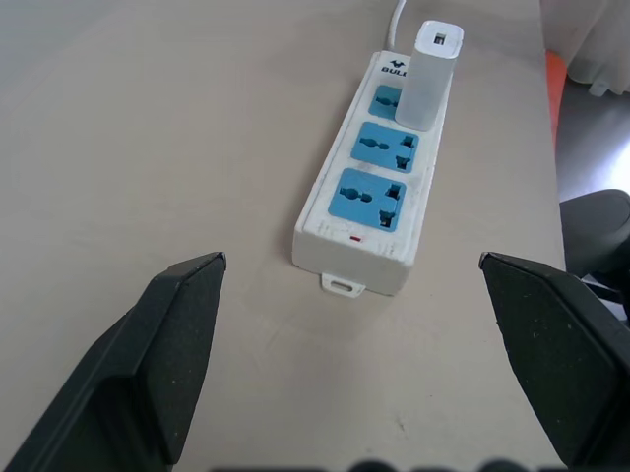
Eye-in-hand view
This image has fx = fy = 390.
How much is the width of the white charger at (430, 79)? Approx. 2.3 cm
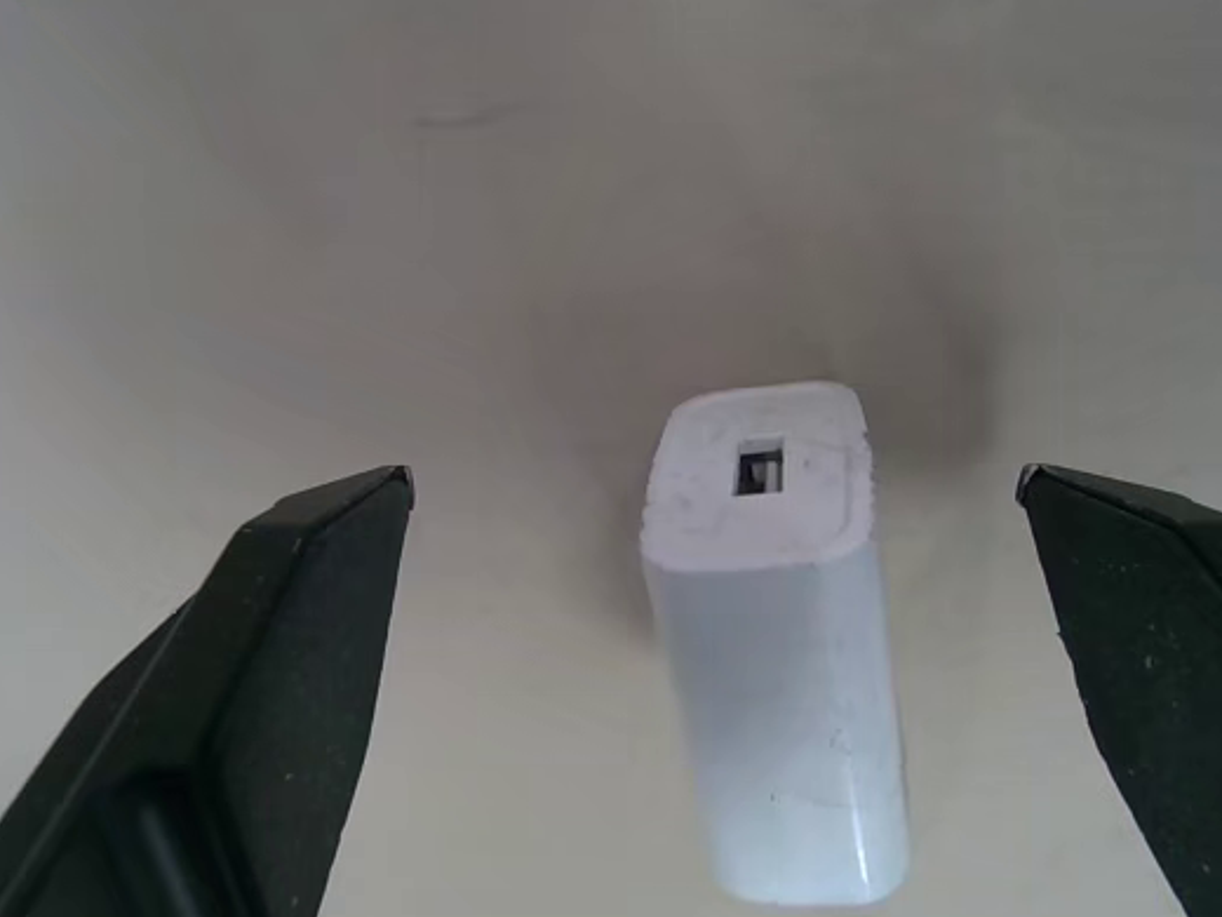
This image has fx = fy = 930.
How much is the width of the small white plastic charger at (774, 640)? Approx. 2.3 cm
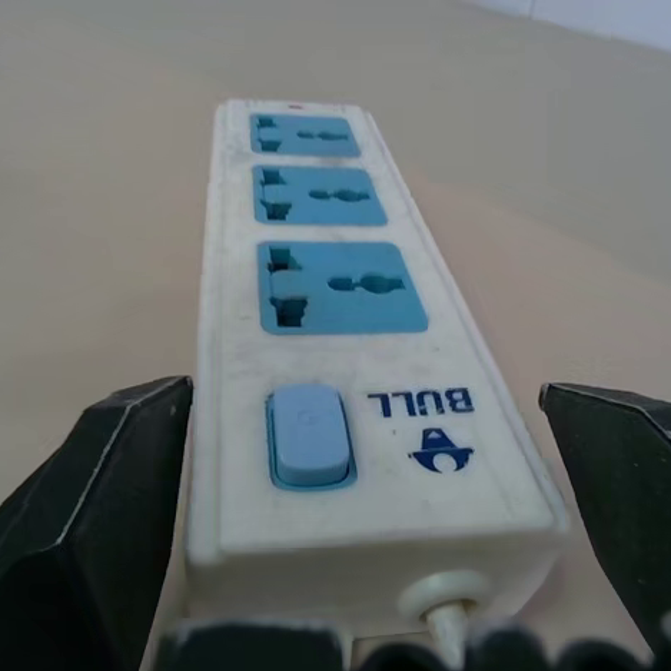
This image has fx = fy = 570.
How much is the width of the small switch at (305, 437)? Approx. 1.3 cm
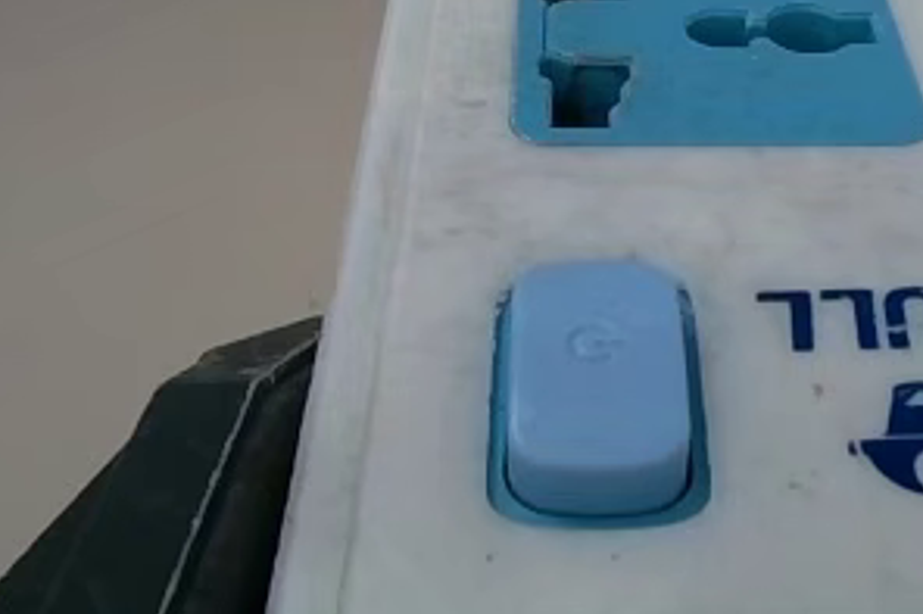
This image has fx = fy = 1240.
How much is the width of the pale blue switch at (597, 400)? Approx. 1.1 cm
